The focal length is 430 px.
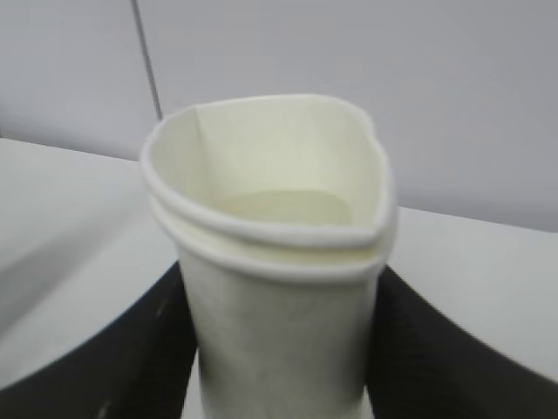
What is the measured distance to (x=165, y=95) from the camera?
17.14 inches

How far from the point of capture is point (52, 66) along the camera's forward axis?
0.492 m

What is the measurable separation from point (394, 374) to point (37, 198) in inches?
18.40

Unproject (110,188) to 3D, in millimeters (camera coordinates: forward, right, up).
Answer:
(455, -181, 5)

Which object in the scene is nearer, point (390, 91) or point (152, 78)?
point (390, 91)

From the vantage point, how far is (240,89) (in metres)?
0.389

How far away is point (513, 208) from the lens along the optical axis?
33.1 cm

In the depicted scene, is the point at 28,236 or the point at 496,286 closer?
the point at 496,286

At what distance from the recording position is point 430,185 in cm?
35.3

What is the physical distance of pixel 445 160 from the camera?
335mm

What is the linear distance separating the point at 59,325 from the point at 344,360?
10.18 inches

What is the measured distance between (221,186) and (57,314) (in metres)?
0.229

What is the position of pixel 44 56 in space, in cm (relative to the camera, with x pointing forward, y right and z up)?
(49.0, -26.8, 15.6)

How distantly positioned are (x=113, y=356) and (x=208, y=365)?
33 mm

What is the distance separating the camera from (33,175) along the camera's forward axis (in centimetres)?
51.4

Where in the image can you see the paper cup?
[275,263]

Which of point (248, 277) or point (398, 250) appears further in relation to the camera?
point (398, 250)

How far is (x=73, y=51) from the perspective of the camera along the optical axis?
462mm
